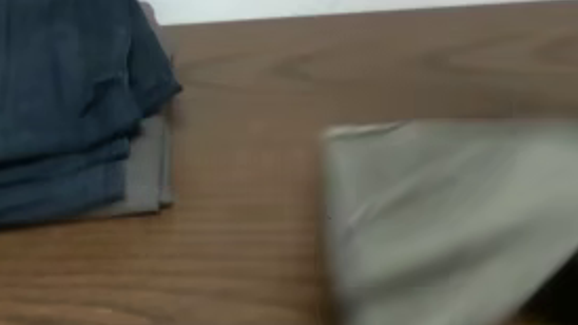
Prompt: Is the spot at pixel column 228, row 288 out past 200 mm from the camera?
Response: Yes.

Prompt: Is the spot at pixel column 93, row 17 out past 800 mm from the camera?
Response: No.

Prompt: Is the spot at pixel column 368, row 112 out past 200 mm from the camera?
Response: Yes.

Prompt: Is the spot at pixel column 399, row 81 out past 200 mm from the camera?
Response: Yes.

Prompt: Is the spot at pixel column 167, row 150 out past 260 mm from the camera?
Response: Yes.

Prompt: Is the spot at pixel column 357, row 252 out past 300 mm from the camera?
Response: Yes.

